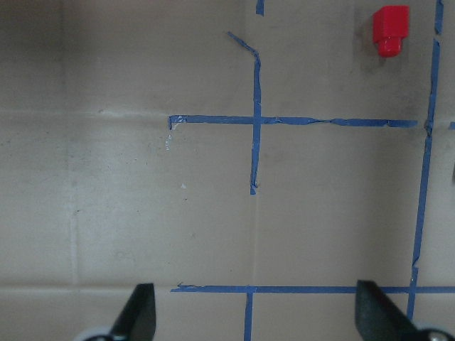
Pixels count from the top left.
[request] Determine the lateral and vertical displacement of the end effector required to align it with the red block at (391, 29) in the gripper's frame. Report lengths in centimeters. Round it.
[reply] right by 19 cm, up by 20 cm
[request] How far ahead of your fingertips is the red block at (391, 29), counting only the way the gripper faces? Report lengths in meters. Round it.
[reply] approximately 0.27 m
